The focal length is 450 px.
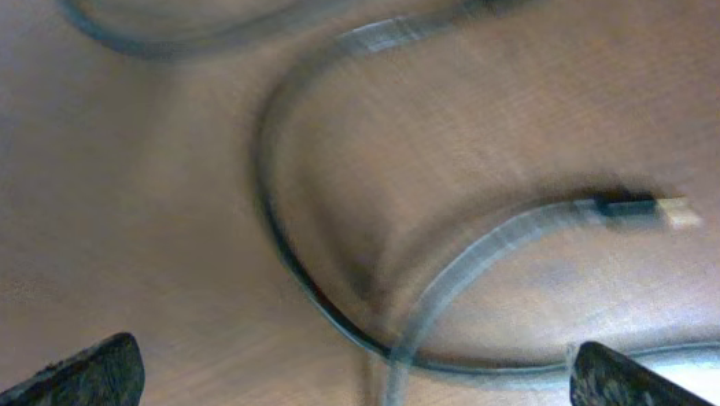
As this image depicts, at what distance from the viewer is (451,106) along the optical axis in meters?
0.180

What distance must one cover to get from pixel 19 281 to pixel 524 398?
211mm

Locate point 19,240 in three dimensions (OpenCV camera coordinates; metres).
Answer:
(-0.148, 0.016, 0.192)

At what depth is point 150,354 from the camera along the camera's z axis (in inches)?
7.05

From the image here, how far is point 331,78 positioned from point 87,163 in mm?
113

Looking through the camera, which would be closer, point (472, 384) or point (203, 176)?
point (472, 384)

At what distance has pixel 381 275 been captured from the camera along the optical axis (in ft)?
0.569

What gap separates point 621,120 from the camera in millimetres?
171

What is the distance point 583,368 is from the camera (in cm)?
9.1

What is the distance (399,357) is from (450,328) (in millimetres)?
22

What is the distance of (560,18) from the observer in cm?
18.0

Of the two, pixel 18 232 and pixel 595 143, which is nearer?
pixel 595 143

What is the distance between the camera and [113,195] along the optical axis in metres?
0.190

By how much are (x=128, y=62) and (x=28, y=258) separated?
3.77 inches

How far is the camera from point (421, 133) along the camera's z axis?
0.179m

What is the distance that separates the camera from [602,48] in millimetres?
176

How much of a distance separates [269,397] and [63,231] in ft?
0.373

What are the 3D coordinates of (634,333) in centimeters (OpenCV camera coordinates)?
(10.0, 4.8, 16.1)

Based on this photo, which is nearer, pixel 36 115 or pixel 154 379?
pixel 154 379

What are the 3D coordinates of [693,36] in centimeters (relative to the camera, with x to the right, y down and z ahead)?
(13.2, -6.6, 17.3)

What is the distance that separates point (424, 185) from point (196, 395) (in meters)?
0.122
